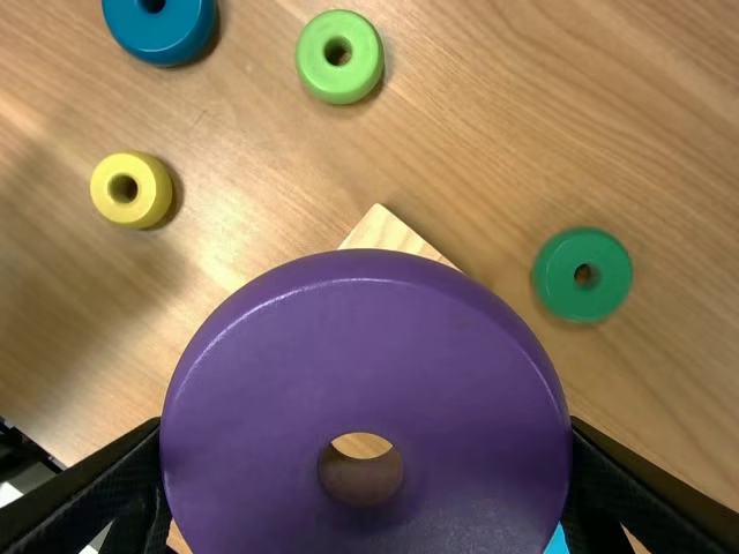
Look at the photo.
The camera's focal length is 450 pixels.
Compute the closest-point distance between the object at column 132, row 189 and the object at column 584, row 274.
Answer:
9.0 inches.
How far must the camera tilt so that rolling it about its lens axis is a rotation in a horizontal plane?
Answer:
5°.
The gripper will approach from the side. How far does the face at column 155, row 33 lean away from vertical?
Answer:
88°.
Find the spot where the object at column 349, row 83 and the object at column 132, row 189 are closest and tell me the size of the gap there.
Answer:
4.0 inches.
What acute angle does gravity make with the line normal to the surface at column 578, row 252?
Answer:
1°.
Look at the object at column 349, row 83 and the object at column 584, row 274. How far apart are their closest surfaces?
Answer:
5.5 inches.
